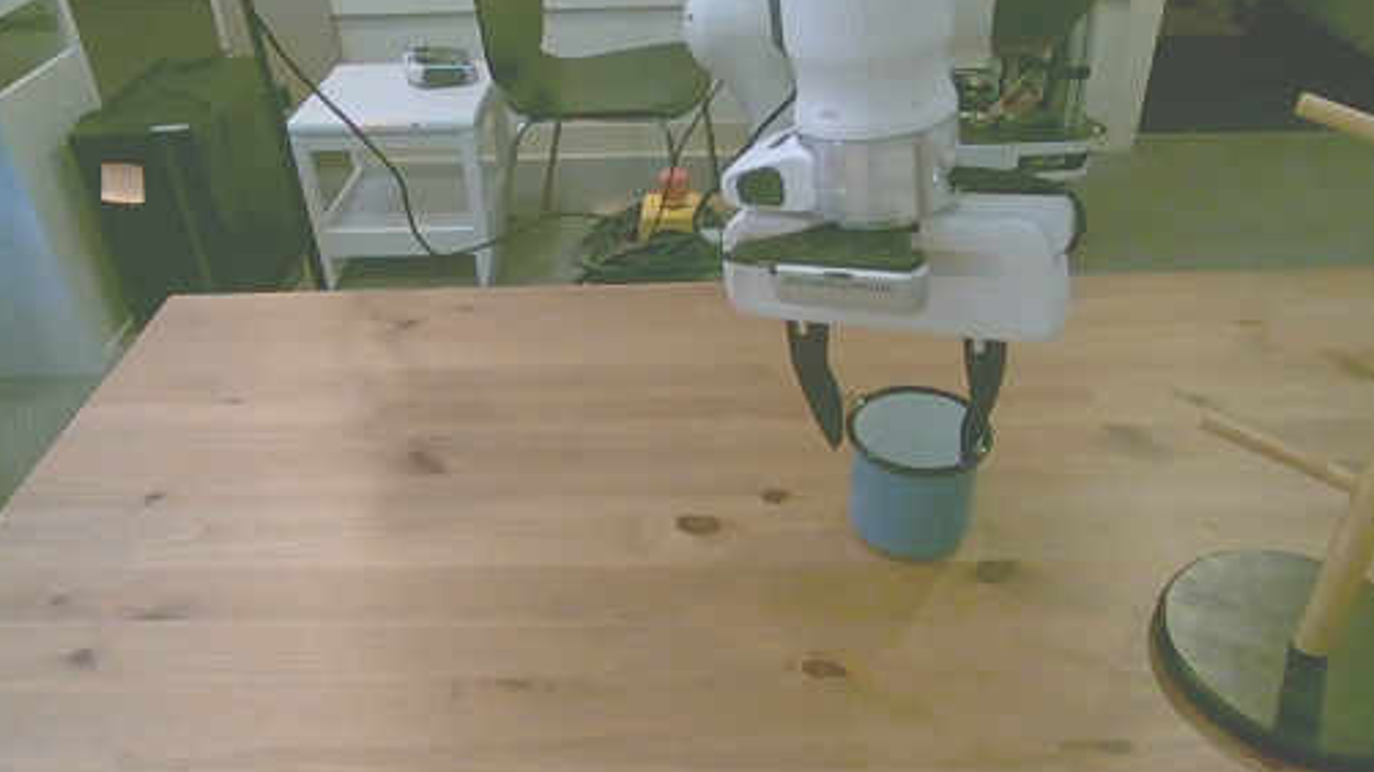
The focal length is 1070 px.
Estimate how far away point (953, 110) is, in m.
0.56
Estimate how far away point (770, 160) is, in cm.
60.0
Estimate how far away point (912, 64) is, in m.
0.53
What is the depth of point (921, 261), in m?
0.59
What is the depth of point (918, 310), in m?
0.61
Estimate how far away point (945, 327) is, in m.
0.60
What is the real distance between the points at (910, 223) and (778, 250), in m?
0.09
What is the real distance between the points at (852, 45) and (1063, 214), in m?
0.14
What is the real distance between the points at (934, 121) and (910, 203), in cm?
4.3
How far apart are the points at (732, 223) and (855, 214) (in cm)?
8.8
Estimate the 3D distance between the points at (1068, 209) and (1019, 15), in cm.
11.4
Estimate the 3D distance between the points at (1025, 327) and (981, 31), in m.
0.17
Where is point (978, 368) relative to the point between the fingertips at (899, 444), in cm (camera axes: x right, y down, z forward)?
2.9, -4.9, -7.0
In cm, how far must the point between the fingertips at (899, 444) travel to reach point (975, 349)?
10.0
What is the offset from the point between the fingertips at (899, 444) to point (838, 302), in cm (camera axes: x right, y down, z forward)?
-4.8, -8.8, -5.3
